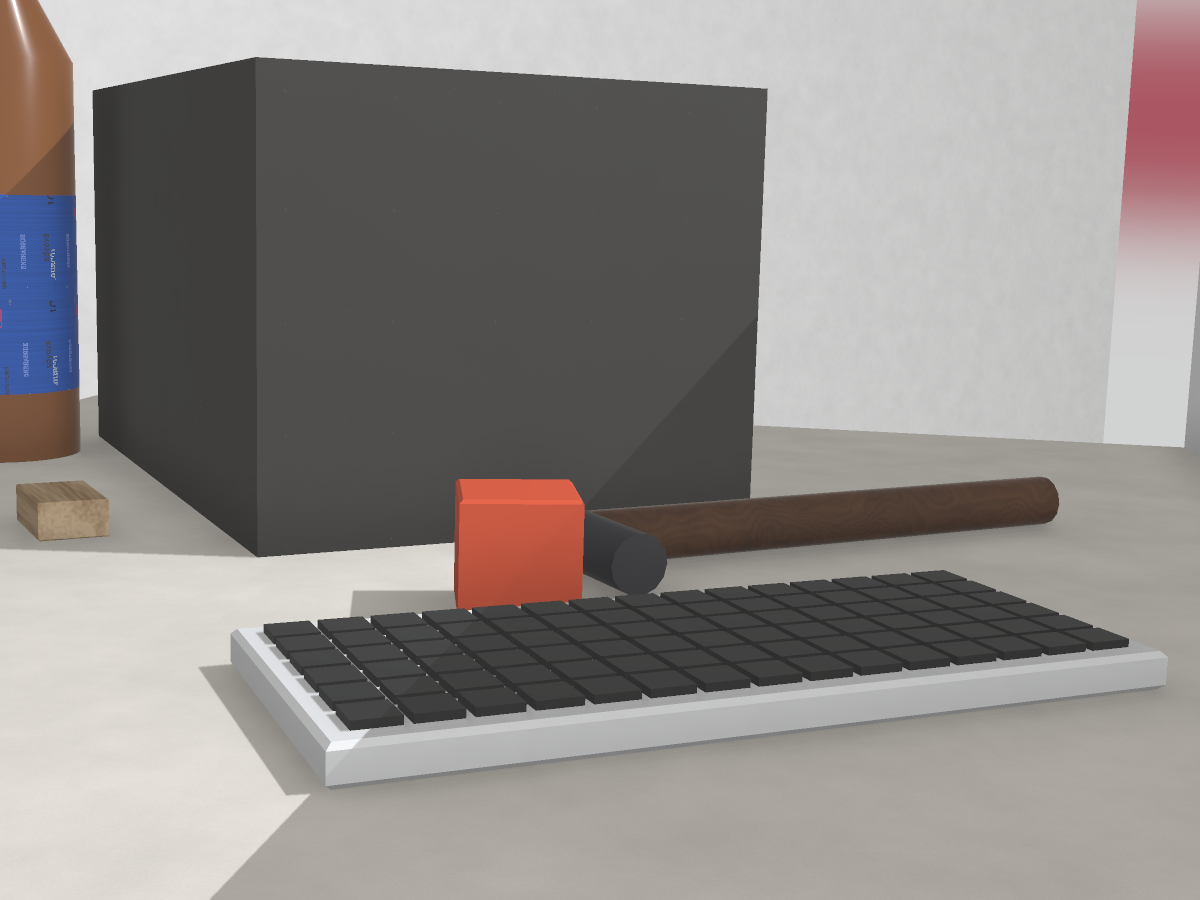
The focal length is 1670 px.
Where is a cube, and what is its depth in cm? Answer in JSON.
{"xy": [517, 542], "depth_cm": 64.8}
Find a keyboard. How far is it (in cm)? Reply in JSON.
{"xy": [665, 671], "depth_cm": 53.2}
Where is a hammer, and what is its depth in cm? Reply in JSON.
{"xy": [799, 523], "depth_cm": 78.8}
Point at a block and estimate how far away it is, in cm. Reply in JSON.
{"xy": [62, 510], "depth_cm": 77.3}
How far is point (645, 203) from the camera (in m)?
0.813
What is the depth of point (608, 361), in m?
0.817
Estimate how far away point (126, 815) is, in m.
0.445
